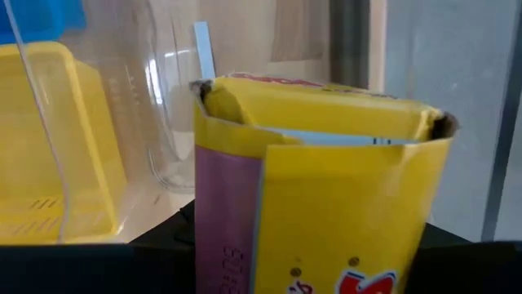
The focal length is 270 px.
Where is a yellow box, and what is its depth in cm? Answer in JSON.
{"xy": [327, 188], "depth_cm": 5.0}
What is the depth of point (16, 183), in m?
0.20
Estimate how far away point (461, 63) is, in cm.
21.4
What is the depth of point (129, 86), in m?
0.19
